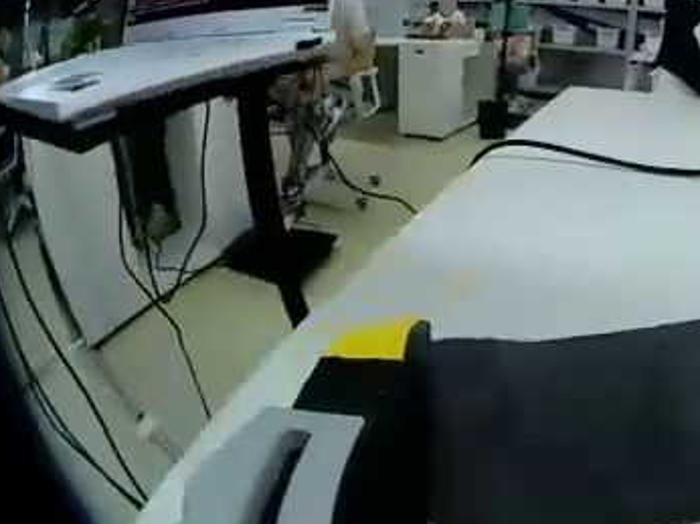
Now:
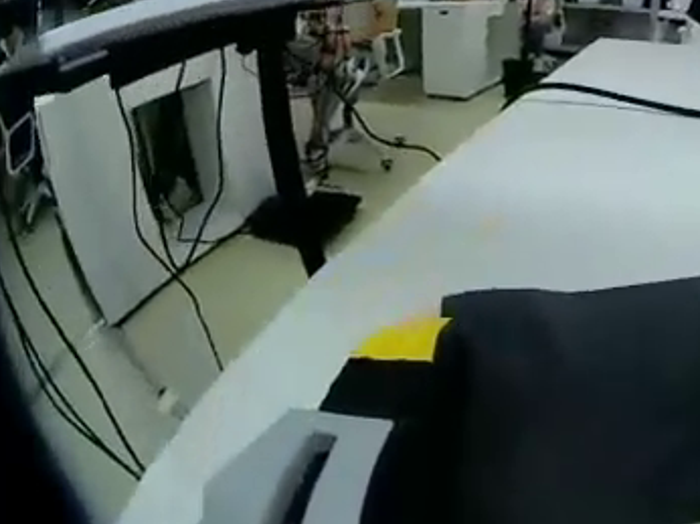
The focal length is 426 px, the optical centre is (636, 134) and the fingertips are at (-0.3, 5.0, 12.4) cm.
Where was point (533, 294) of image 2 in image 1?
[496, 343]
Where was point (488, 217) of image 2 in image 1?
[458, 273]
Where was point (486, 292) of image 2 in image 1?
[454, 340]
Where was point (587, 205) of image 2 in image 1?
[549, 263]
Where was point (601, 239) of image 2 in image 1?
[566, 291]
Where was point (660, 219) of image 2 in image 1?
[615, 276]
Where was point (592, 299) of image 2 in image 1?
[552, 347]
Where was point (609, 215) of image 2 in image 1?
[569, 272]
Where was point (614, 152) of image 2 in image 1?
[575, 211]
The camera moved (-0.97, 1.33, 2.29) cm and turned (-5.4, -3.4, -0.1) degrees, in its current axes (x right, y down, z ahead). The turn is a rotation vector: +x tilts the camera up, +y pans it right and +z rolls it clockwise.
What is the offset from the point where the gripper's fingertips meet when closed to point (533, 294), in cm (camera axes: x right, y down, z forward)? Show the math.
In image 1: (496, 343)
Lens distortion: too large to triangulate
Depth ≈ 14.2 cm
Right of the camera ≈ -3.7 cm
Down from the camera ≈ 5.7 cm
From the fingertips = (right, down, depth) - fingertips = (-3.7, 5.7, 14.2) - (-0.3, 5.0, 12.4) = (-3.4, 0.7, 1.8) cm
Between the fingers? no
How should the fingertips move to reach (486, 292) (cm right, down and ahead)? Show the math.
In image 1: (454, 340)
Lens distortion: too large to triangulate
Depth ≈ 13.9 cm
Right of the camera ≈ -5.4 cm
Down from the camera ≈ 5.7 cm
From the fingertips = (right, down, depth) - fingertips = (-5.4, 5.7, 13.9) - (-0.3, 5.0, 12.4) = (-5.1, 0.7, 1.5) cm
Between the fingers? no
